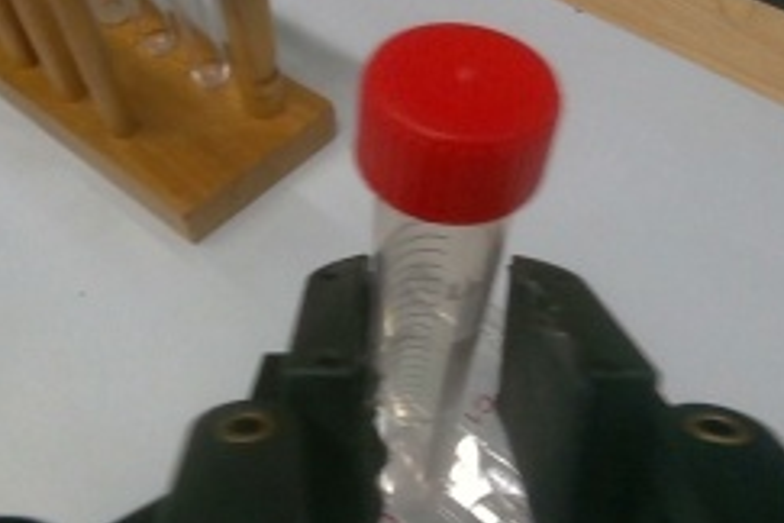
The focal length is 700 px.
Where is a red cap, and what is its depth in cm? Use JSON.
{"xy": [459, 85], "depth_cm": 5.8}
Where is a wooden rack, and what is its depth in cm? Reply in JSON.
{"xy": [191, 143], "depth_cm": 22.9}
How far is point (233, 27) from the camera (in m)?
0.209
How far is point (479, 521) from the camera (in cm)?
16.2
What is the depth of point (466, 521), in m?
0.162
